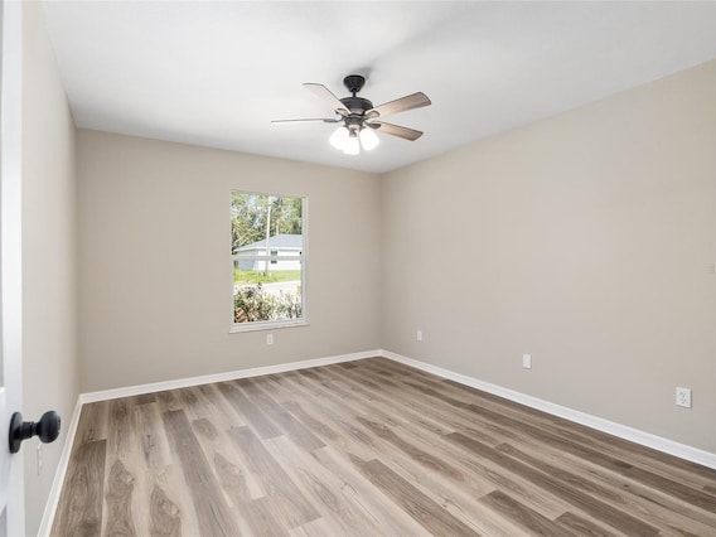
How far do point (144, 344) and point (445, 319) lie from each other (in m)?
3.24

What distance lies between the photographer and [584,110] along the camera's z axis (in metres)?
3.10

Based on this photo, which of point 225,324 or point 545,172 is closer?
point 545,172

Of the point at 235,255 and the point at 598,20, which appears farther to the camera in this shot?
the point at 235,255

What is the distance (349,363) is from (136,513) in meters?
3.18

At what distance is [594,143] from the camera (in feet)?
9.99

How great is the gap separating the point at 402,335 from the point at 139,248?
3.28 metres

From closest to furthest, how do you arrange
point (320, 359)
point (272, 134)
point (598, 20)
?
point (598, 20)
point (272, 134)
point (320, 359)

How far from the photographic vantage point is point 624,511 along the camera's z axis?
6.67 feet

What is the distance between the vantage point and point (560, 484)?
2.26 metres

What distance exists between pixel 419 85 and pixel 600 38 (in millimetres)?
1102

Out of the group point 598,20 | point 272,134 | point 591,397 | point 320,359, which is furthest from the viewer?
point 320,359

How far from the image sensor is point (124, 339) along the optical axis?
3688mm

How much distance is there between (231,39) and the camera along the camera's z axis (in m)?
2.18

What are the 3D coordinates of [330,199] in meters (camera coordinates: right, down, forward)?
(-0.36, -0.91, 5.01)

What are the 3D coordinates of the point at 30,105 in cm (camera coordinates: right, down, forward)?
(-143, -71, 162)

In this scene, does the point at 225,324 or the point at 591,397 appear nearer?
the point at 591,397

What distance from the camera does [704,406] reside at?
251 cm

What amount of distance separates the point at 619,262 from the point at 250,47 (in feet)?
9.84

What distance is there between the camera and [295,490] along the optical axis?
2182 millimetres

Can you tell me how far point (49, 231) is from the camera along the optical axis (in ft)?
6.79

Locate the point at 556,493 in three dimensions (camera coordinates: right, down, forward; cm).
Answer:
(113, 128, 217)

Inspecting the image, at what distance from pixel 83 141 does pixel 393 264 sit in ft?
12.1
